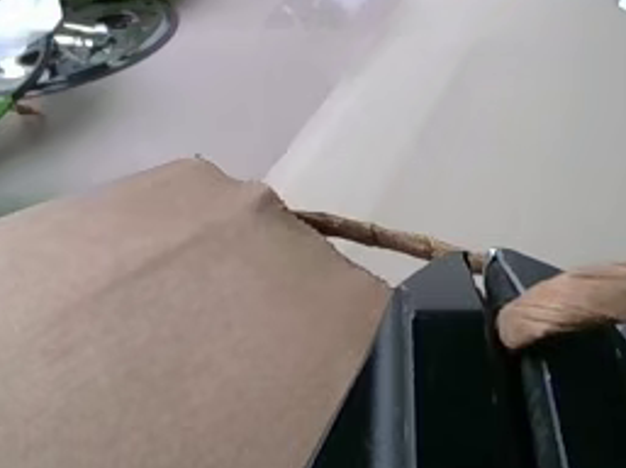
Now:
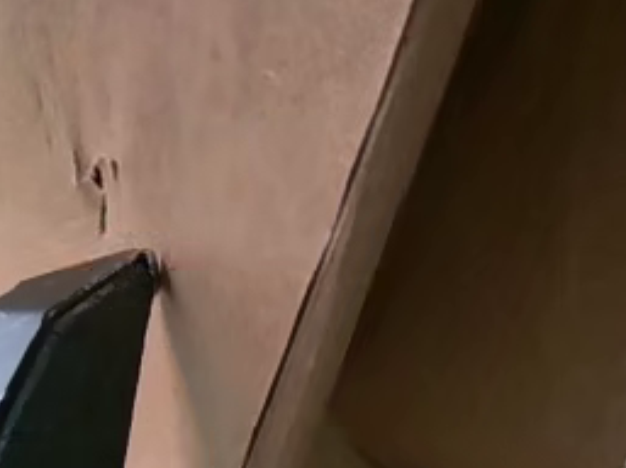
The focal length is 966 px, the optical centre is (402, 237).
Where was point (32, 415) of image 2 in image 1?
on the gripper
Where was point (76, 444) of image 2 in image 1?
on the gripper
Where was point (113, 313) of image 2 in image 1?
on the gripper
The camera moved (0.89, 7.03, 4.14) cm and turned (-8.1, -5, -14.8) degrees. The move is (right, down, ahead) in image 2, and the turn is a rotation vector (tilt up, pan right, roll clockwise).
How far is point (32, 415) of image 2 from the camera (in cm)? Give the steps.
Match in image 1: it moves with the camera, so can't triangulate
Estimated depth ~ 7.0 cm
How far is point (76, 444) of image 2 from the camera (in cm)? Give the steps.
Match in image 1: it moves with the camera, so can't triangulate
Estimated depth ~ 7.8 cm
